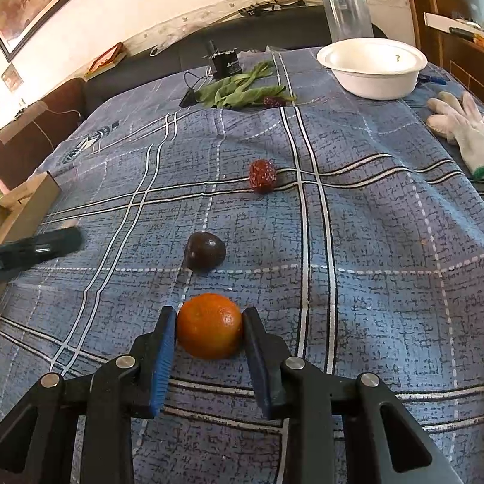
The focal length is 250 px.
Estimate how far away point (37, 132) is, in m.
1.267
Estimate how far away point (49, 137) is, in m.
1.346
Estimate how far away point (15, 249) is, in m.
0.103
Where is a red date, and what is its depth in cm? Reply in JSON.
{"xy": [262, 170], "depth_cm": 17.4}
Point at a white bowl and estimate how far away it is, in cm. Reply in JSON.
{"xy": [365, 73], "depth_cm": 17.6}
